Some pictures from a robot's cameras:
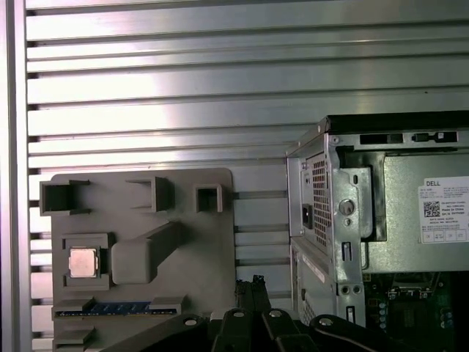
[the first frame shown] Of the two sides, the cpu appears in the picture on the left.
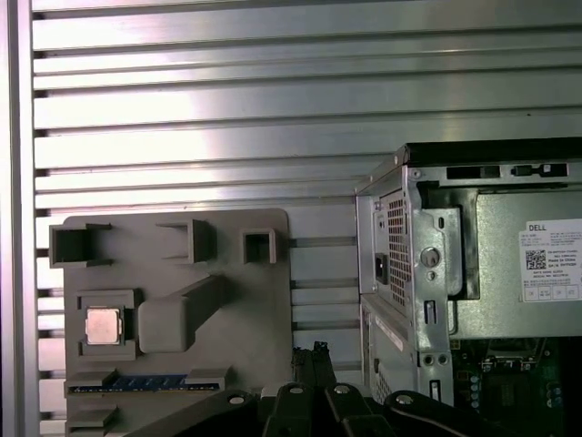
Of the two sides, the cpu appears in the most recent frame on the left.
